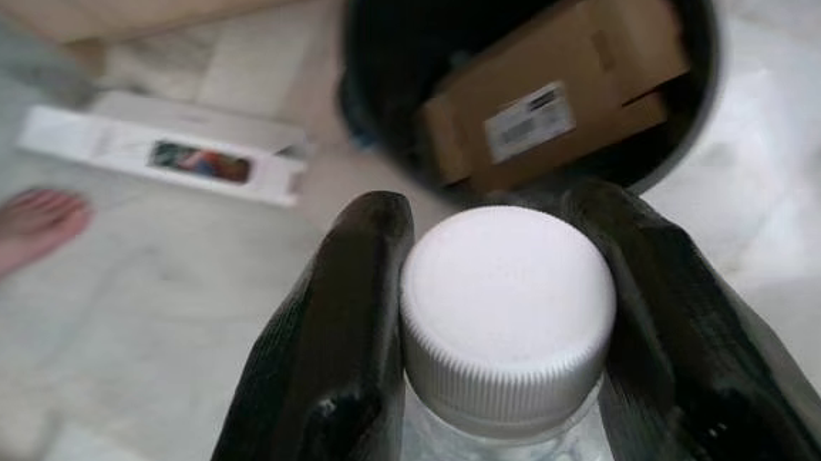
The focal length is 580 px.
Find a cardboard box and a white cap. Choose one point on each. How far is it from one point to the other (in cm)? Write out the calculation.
Cardboard box: pixel (558, 91), depth ≈ 57.4 cm
White cap: pixel (507, 290), depth ≈ 7.6 cm
Offset in the image plane ≈ 13.3 cm
Depth offset = 57.4 − 7.6 = 49.8 cm
Total distance = √(offset in the image plane² + depth offset²) = √(13.3² + 49.8²) = 51.5 cm
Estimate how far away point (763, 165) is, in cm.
69.7
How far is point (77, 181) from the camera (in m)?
0.75
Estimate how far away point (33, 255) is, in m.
0.71
